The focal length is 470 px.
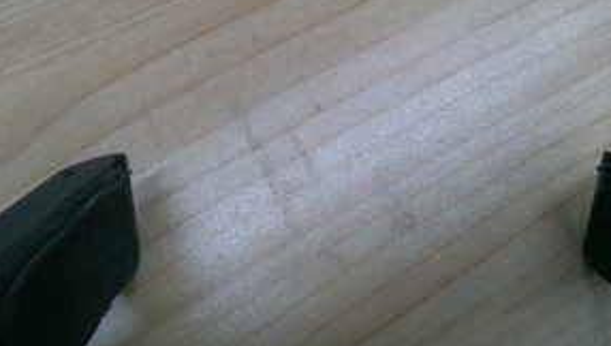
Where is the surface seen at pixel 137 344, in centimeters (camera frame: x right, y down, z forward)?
(-3.4, 3.5, 9.8)

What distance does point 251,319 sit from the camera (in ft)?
0.32

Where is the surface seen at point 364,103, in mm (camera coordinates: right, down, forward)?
(14, -16, 107)

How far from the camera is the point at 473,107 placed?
0.11 m

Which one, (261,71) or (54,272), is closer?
(54,272)

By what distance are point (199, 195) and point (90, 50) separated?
0.05m

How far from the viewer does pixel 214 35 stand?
11.2 cm

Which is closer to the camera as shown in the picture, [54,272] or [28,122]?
[54,272]

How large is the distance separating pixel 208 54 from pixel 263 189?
3.6 cm

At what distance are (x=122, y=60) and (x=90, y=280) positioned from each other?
0.06 m

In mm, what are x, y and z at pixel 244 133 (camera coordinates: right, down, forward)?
(-14, -9, 106)

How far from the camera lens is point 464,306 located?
0.319 ft

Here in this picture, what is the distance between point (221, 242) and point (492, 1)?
0.09 metres

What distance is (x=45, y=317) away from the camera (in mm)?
64

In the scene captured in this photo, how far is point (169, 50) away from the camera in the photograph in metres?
0.11

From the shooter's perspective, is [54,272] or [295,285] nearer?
[54,272]

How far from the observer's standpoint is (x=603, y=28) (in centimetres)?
10.9

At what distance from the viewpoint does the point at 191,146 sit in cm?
10.6

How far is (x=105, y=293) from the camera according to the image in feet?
0.26

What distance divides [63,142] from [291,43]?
5.8 centimetres

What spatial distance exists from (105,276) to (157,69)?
53 mm
